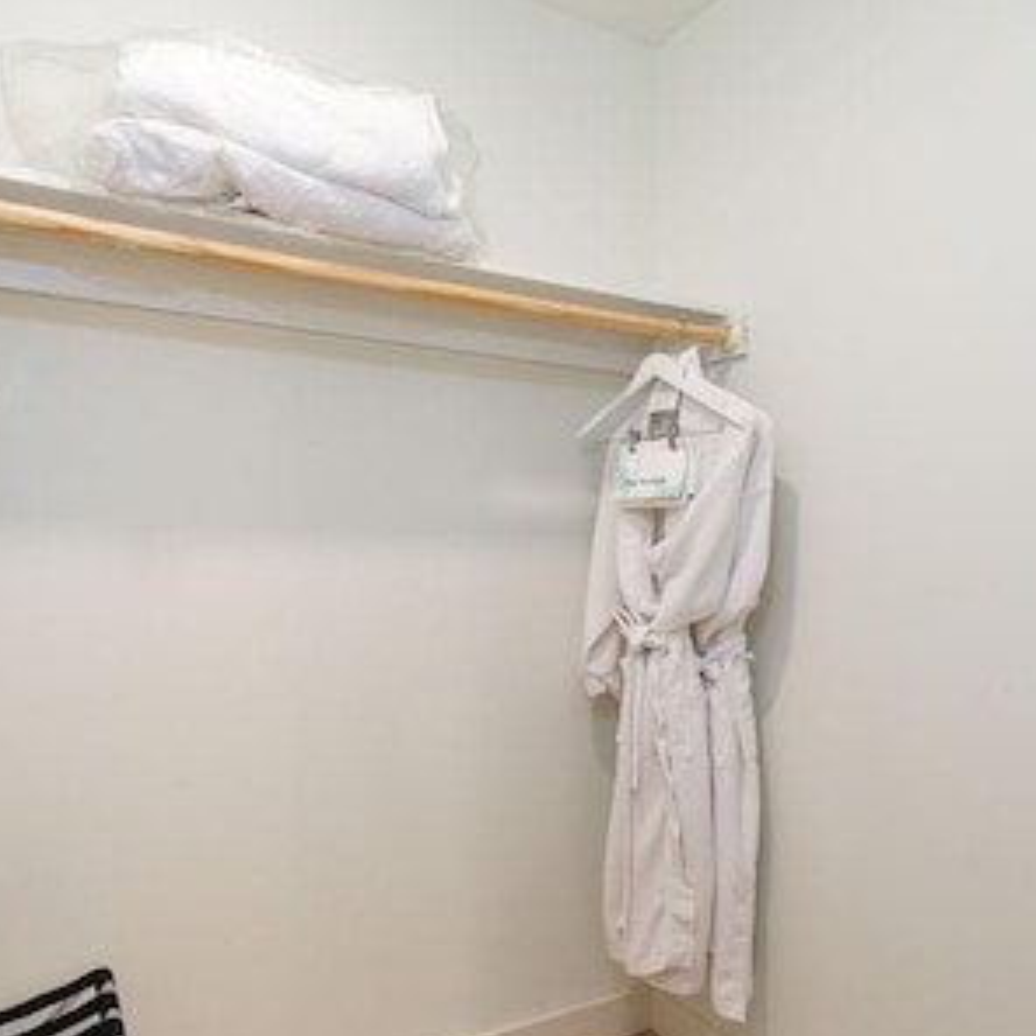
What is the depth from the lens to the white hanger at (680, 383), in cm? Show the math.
Edges: (577, 435), (764, 417)
Actual span across the view ≈ 38.0 cm
Span in the image = √((764 - 577)² + (435 - 417)²) = 188 px
Focal length ≈ 850 px
Depth = focal length × actual span / span in the image = 850 × 38.0 / 188 = 171.8 cm
